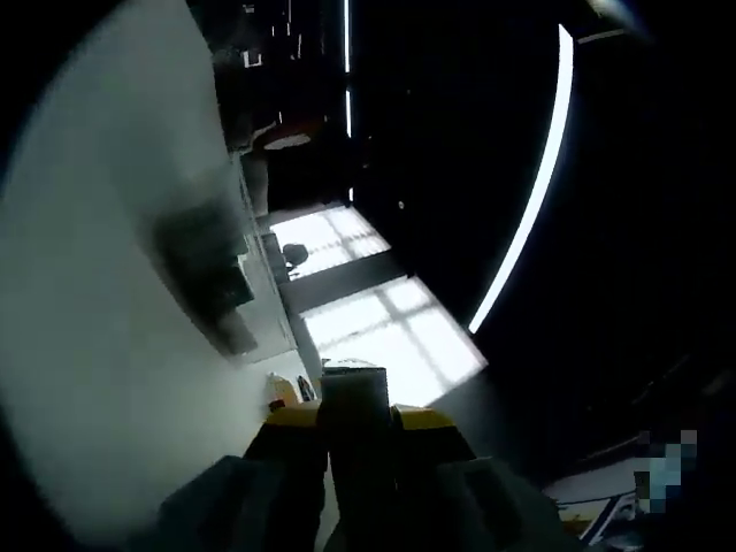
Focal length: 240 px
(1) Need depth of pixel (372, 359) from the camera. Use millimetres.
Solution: 2789 millimetres
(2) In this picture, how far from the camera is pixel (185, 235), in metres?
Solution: 0.152 metres
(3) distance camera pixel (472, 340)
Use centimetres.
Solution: 291.4 centimetres
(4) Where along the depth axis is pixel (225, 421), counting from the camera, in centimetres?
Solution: 15.7 centimetres
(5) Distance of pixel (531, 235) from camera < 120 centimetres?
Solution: No
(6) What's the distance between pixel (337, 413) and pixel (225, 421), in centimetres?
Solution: 13.6 centimetres
